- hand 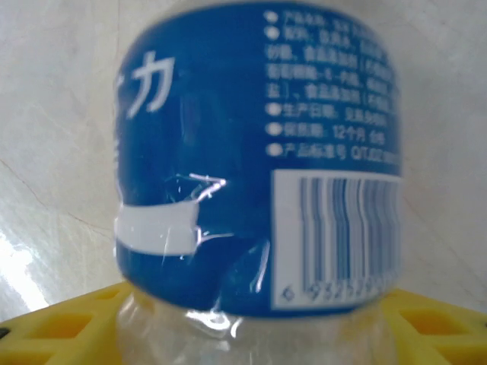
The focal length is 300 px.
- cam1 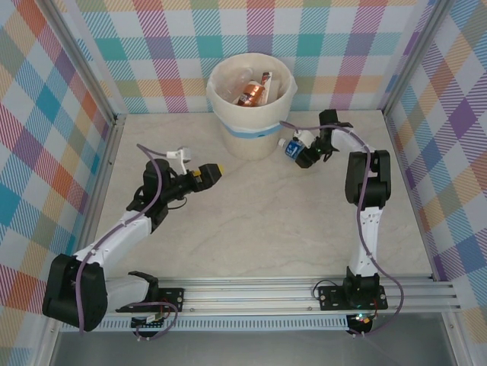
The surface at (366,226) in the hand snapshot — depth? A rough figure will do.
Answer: 7 cm
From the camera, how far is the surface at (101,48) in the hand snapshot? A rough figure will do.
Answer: 11 cm
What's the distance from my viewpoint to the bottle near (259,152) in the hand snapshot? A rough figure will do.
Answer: 6 cm
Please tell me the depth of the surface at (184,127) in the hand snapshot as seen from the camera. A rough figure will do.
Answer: 6 cm
